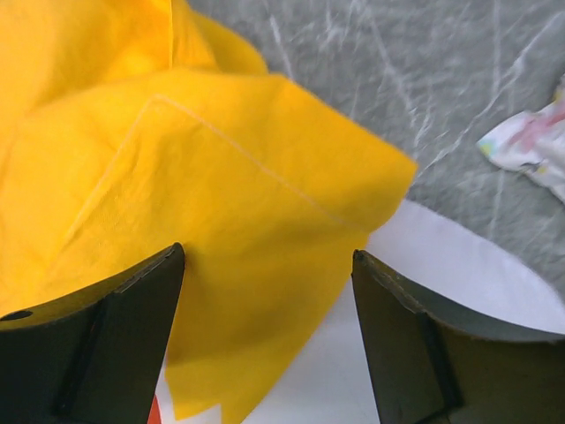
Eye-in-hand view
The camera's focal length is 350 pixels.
the pillowcase at 203,203 vs the spot at 326,94, which is further away
Answer:
The spot at 326,94, I'd say.
How far from the camera would you say the spot at 486,213 is? Round it.
Answer:
Close to 16 in.
Calculate the distance from the spot at 344,71 to the pillowcase at 203,203. Round it.
Answer:
It's about 12 in.
Tell me the distance from the viewpoint to the spot at 344,71. Round it.
Answer:
Somewhere near 15 in.
Which one is more distant from the lens: the spot at 561,125 or the spot at 156,256?
Answer:
The spot at 561,125.
which of the spot at 272,54 and the spot at 421,406 does the camera see from farther away
Answer:
The farther one is the spot at 272,54.
